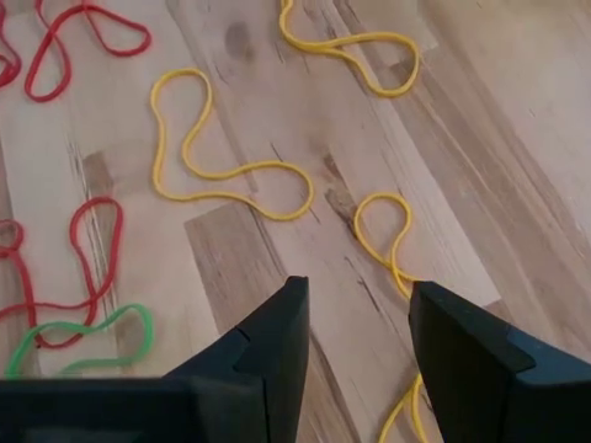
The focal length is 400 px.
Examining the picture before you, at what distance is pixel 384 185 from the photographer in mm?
208

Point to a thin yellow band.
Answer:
(387, 240)

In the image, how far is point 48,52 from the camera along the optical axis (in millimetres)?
267

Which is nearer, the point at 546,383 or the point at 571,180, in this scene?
the point at 546,383

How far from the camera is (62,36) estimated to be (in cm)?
27.0

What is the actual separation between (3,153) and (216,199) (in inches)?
5.31

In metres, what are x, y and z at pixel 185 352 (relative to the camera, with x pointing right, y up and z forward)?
(-0.052, -0.063, 0.196)

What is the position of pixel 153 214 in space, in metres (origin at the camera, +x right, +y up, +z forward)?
(-0.076, 0.004, 0.221)

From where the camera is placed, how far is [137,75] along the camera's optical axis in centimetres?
25.2

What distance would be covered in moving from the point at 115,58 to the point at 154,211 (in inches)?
4.31

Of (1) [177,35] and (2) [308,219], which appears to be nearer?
(2) [308,219]

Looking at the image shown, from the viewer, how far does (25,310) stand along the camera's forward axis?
0.214 metres

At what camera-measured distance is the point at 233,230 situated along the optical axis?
0.212m

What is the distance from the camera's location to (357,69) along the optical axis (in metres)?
0.232

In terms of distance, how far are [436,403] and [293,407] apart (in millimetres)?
31

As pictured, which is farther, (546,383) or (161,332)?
(161,332)

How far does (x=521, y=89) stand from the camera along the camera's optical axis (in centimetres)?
21.4

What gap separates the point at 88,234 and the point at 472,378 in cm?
21.1
